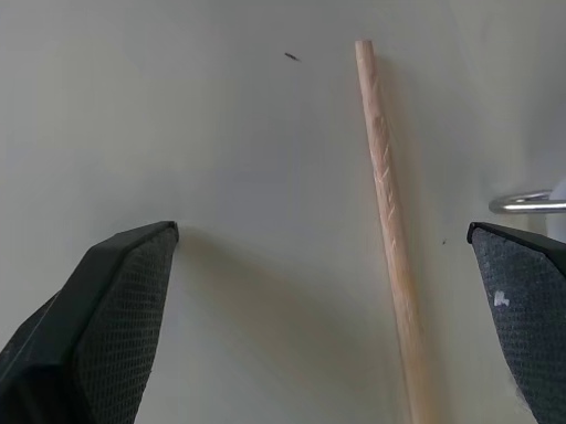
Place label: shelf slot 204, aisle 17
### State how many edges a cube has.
12

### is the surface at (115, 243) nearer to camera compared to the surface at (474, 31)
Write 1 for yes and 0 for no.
1

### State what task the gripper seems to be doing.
Reaching to pick up a thin wooden stick

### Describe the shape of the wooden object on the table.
Long, thin rod

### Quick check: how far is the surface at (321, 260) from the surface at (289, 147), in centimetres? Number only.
3.1

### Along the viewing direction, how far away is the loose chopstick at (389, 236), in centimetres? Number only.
12.1

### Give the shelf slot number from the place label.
204

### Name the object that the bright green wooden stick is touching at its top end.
The stick is pale tan, not green, and its top end touches only the surface.

